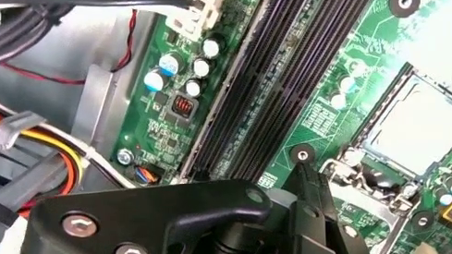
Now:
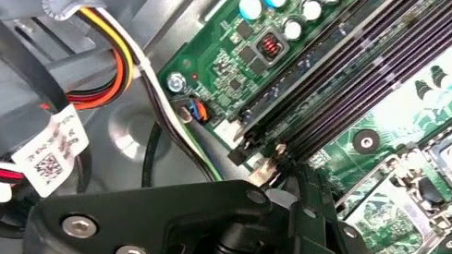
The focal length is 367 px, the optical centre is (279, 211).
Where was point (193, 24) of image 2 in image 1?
[124, 103]
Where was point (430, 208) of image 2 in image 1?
[383, 196]
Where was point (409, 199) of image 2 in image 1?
[360, 193]
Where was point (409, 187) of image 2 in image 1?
[355, 183]
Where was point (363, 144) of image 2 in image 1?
[301, 157]
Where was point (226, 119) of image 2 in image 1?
[176, 173]
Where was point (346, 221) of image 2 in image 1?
hidden
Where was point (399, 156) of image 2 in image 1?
[335, 159]
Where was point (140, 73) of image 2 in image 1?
[89, 161]
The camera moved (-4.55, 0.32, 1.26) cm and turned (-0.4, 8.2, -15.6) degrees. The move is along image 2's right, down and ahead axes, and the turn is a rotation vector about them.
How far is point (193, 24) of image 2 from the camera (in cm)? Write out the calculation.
Same point in image 1: (124, 103)
Lens distortion: small
With the camera's turn undone = (124, 103) rotated by (0.4, -8.2, 15.6) degrees = (97, 45)
Disparity in x = 97 - 193 = -96 px
Pixels from centre = 97 - 279 = -182 px
Depth = (focal length * move right - pixels from centre * move ahead) / disparity = (367 * (-4.55) - (-182) * 1.26) / (-96) = (-1669.85 - (-229.32)) / (-96) = -1440.53 / (-96) = 15.0 cm
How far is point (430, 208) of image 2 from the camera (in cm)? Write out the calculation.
Same point in image 1: (383, 196)
Lens distortion: small
With the camera's turn undone = (383, 196) rotated by (0.4, -8.2, 15.6) degrees = (329, 215)
Disparity in x = 329 - 430 = -101 px
Pixels from centre = 329 - 279 = 50 px
Depth = (focal length * move right - pixels from centre * move ahead) / disparity = (367 * (-4.55) - 50 * 1.26) / (-101) = (-1669.85 - 63) / (-101) = -1732.85 / (-101) = 17.2 cm
